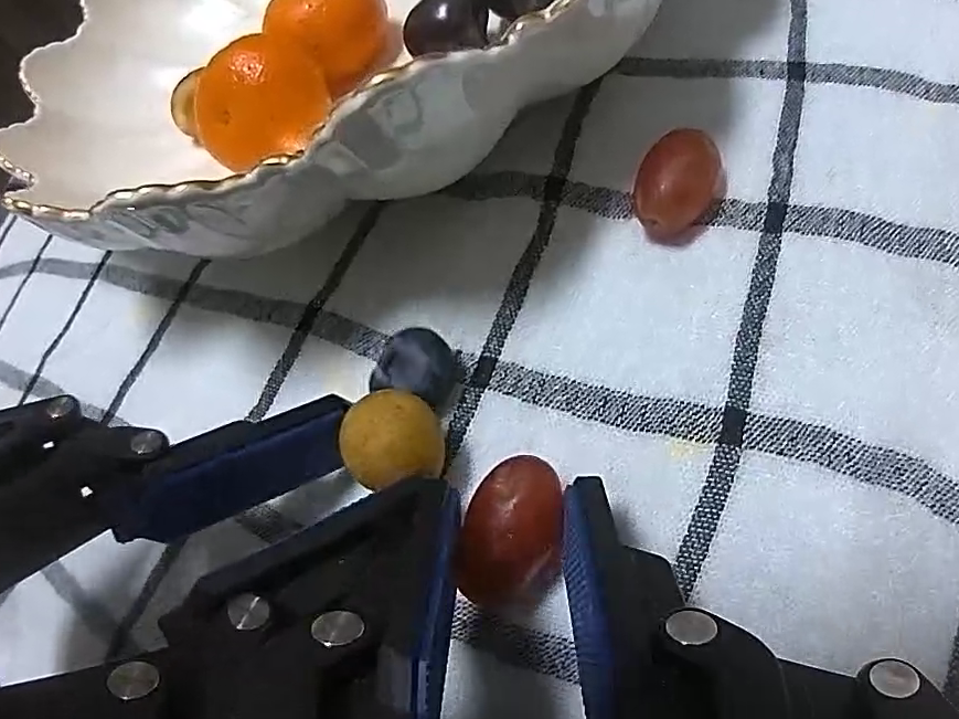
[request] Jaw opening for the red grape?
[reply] Somewhere near 2.1 centimeters.
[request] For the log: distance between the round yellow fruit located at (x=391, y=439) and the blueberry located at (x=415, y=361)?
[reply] Best guess: 2.4 centimeters.
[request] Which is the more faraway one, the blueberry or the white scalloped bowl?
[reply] The blueberry is the farther one.
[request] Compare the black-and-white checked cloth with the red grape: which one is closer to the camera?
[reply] Looks like the black-and-white checked cloth.
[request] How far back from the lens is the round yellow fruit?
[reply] I'd say 13.2 centimeters.
